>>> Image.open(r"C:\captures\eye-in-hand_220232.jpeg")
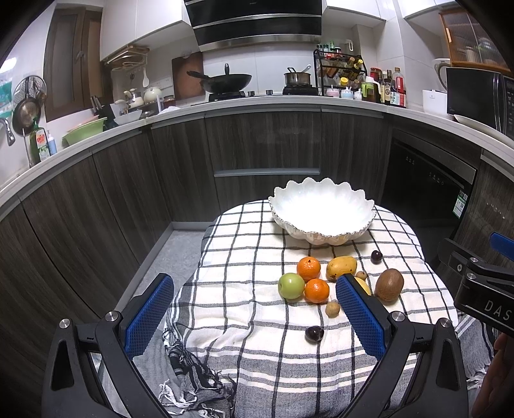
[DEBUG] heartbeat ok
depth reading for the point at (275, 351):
25.4 cm.
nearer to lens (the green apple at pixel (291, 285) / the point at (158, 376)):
The green apple at pixel (291, 285).
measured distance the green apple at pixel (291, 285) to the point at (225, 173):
88.3 cm.
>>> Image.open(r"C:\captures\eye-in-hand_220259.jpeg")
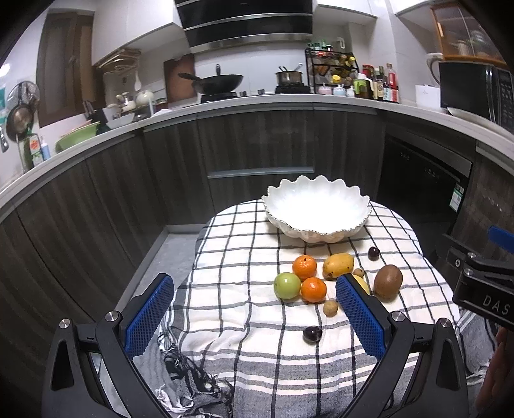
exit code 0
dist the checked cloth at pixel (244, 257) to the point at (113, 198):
78.4 cm.
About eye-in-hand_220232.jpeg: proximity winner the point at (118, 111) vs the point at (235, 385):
The point at (235, 385).
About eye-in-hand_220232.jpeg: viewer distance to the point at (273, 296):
34.5 cm.
